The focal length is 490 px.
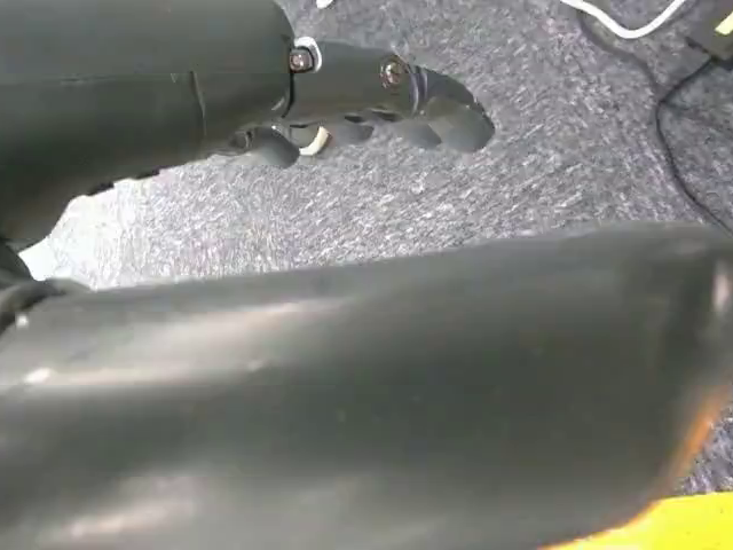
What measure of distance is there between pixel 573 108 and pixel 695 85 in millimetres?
63

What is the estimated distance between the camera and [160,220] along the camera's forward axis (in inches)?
16.65

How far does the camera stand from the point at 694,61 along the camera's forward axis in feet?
0.938

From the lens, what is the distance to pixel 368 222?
349 mm

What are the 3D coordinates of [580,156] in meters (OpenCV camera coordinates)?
(0.130, -0.073, 0.308)

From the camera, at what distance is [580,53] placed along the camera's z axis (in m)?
0.316

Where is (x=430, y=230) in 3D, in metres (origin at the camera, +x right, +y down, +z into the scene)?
(0.042, -0.030, 0.335)

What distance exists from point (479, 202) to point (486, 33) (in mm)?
122

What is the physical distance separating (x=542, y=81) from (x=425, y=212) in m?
0.111

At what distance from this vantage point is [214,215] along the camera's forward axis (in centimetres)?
40.0

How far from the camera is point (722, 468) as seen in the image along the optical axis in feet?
0.864

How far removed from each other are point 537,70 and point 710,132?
10.6 centimetres

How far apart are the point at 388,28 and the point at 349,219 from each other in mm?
161

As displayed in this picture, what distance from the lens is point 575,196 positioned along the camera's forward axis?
0.307 meters

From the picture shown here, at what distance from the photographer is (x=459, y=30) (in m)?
0.356

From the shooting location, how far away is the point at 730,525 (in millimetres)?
257

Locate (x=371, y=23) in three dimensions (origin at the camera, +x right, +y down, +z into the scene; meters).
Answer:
(0.004, -0.204, 0.398)

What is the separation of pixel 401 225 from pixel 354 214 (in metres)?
0.036
